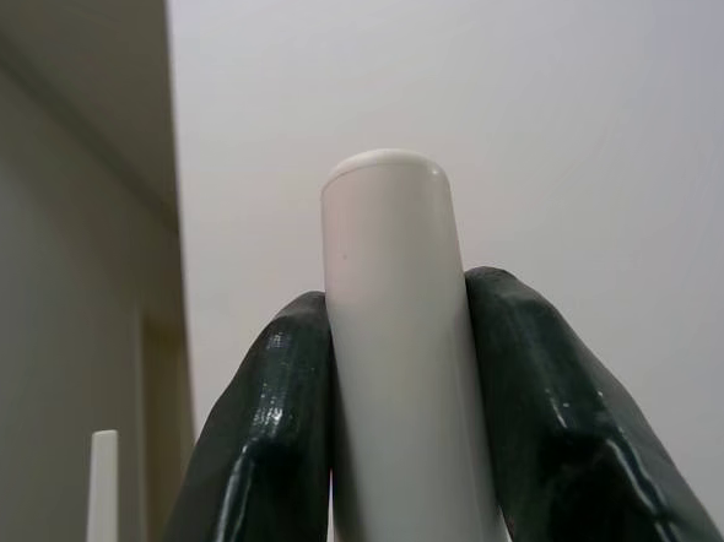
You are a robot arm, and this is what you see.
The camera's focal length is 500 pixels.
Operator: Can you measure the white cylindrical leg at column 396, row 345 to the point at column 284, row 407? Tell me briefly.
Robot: They're about 23 millimetres apart.
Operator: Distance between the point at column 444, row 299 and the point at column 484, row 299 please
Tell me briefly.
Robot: Somewhere around 6 millimetres.
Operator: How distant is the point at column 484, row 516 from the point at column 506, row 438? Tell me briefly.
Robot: It comes to 16 millimetres.
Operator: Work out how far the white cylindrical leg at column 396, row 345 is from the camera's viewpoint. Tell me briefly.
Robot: The depth is 79 millimetres.
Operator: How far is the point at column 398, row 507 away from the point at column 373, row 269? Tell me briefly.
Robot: 36 millimetres
